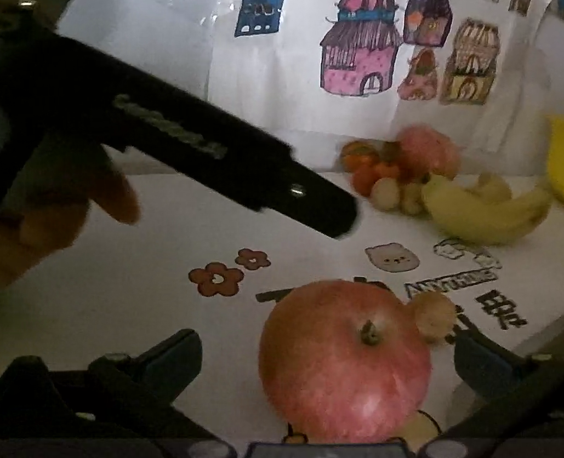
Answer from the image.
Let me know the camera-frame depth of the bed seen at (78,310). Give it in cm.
Not in this picture.
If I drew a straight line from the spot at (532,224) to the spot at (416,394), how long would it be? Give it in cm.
Around 24.6 centimeters.
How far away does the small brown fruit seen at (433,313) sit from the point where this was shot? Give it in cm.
Around 20.6 centimeters.
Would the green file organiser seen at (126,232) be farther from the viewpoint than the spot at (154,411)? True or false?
Green file organiser not found.
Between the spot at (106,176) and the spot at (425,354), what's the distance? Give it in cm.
Around 14.2 centimeters.
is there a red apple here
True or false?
True.
